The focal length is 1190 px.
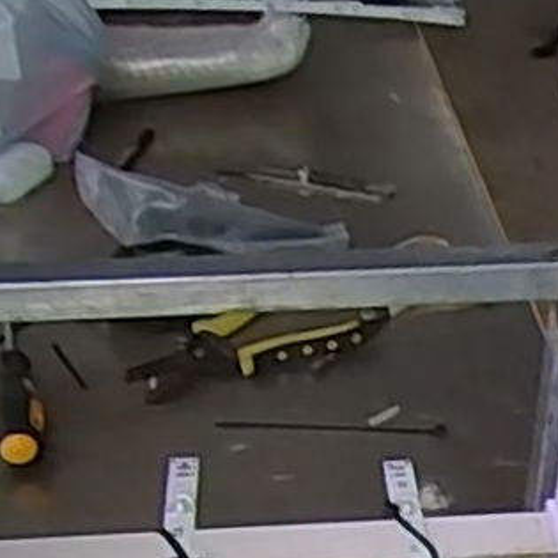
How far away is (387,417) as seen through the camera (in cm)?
76.1

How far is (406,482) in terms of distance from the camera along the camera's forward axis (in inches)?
22.00

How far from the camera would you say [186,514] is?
1.760 ft

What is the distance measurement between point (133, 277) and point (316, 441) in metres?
0.26

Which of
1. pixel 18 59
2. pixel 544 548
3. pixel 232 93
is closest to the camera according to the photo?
pixel 544 548

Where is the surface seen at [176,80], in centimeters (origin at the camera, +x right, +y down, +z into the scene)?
(-9.4, -18.3, 115.3)

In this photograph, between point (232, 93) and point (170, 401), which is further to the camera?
point (232, 93)

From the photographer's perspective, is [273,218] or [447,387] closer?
[447,387]

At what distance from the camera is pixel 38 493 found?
28.53 inches

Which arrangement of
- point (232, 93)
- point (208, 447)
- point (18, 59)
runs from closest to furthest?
1. point (208, 447)
2. point (18, 59)
3. point (232, 93)

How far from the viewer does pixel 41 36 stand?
99.1 cm

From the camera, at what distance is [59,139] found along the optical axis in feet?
3.43

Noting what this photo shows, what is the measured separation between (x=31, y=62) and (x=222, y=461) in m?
0.42

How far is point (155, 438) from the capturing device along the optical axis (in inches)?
29.96

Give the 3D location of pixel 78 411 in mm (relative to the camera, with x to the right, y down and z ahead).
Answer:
(-125, 84, 759)

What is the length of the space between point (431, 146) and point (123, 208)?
1.294ft

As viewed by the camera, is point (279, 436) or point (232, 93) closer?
point (279, 436)

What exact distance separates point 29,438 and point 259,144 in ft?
1.76

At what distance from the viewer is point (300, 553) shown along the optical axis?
1.710 ft

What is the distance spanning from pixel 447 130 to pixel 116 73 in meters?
0.31

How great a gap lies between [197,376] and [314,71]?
47.7 centimetres

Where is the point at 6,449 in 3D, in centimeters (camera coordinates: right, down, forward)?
(-16.0, 10.1, 71.2)

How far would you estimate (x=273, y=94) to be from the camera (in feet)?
3.86
